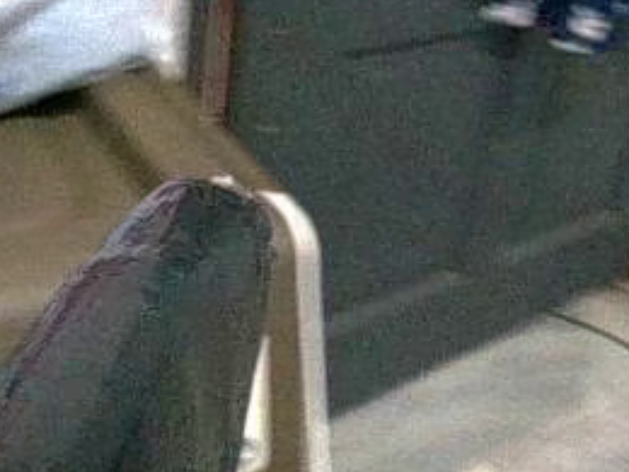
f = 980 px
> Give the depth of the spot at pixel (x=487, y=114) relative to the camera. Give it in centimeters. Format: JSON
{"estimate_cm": 106.3}
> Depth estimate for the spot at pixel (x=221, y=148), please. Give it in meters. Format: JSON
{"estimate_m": 0.363}
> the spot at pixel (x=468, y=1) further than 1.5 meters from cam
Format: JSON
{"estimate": false}
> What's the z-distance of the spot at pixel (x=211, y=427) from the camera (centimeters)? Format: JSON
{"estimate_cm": 8.6}
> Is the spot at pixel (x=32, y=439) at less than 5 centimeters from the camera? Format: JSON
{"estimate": false}
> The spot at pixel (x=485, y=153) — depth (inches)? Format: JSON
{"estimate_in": 43.3}
